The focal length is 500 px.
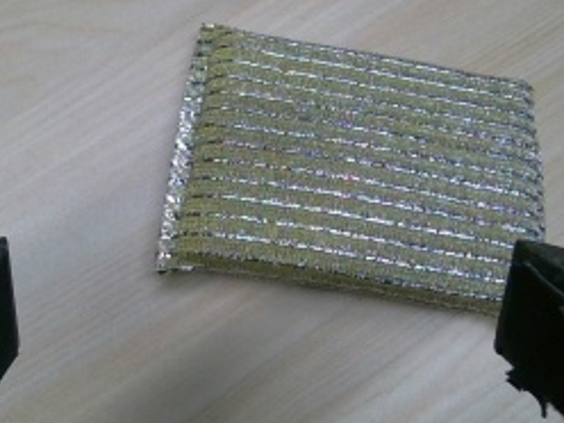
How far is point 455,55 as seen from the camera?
0.690 ft

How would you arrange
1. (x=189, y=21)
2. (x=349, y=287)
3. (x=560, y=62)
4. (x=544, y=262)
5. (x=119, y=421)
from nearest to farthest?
1. (x=544, y=262)
2. (x=119, y=421)
3. (x=349, y=287)
4. (x=189, y=21)
5. (x=560, y=62)

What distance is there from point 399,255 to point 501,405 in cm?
5.7

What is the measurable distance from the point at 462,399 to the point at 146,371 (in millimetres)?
100

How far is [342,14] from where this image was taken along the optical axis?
20.7 cm

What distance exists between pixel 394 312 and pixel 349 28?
0.113 m

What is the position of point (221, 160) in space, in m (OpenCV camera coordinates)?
(-0.021, -0.017, 0.167)

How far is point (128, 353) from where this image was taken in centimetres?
14.7

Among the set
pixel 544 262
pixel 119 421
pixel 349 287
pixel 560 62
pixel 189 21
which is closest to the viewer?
pixel 544 262

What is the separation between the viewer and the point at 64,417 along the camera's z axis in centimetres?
13.7

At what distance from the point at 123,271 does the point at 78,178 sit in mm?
37

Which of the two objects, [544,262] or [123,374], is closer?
[544,262]

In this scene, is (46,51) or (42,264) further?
(46,51)

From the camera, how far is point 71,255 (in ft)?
0.502

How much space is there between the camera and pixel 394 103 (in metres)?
0.189

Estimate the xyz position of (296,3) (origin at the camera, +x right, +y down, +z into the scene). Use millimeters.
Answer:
(5, -84, 204)

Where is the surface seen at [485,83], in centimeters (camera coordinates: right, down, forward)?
(7.6, -4.8, 20.1)

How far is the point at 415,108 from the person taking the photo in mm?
190

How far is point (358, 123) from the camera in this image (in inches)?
7.22

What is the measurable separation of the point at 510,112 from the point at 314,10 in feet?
0.276

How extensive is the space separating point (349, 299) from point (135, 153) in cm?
8.8

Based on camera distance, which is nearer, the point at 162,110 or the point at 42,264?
the point at 42,264

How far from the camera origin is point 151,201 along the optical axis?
0.541 ft
